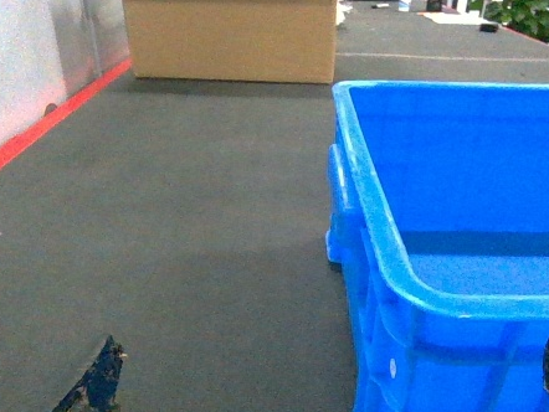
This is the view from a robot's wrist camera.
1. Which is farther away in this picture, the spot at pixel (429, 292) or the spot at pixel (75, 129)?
spot at pixel (75, 129)
